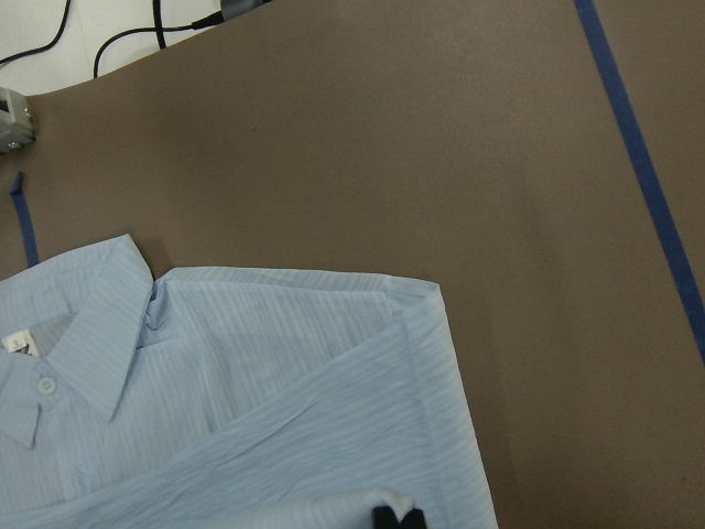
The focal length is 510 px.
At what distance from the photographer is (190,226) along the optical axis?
1.123ft

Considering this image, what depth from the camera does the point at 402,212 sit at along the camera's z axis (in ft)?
1.026

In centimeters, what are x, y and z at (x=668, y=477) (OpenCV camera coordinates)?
(16.8, 11.5, 27.1)

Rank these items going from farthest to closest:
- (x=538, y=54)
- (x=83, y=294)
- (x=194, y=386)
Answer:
(x=83, y=294)
(x=194, y=386)
(x=538, y=54)

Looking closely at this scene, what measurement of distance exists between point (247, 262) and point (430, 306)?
12.4 cm

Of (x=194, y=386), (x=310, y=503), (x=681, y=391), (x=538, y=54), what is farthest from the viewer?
(x=194, y=386)

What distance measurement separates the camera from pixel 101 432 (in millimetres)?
342

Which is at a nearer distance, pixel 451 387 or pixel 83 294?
pixel 451 387

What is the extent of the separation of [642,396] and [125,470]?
0.321m

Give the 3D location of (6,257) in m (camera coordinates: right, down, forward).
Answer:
(-0.254, -0.004, 0.370)

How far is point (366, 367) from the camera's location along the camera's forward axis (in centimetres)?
30.6

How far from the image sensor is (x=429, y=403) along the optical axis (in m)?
0.282

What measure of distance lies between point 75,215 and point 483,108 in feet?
0.942

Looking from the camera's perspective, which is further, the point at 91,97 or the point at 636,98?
the point at 91,97

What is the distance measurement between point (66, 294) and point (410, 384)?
9.66 inches

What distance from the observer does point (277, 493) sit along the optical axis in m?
0.313

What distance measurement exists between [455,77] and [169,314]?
0.237 m

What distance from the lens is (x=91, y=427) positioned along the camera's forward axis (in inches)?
13.55

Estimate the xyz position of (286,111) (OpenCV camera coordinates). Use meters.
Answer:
(-0.044, -0.099, 0.334)

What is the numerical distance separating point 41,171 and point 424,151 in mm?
276

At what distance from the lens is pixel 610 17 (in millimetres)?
296

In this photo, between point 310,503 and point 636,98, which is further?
point 636,98

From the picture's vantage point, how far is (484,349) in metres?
0.296
